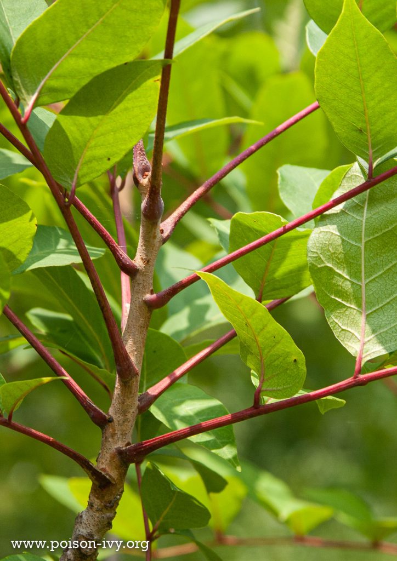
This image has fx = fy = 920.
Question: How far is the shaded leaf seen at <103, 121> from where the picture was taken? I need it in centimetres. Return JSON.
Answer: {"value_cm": 37.2}

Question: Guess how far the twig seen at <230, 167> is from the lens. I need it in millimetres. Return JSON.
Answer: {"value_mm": 432}

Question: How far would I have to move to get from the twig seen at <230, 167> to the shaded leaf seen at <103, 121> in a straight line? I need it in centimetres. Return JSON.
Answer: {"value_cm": 8.1}

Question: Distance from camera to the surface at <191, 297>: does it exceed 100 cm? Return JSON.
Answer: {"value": false}

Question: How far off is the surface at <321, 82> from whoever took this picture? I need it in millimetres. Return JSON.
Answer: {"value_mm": 378}

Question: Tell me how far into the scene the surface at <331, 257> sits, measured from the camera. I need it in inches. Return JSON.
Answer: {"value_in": 15.9}

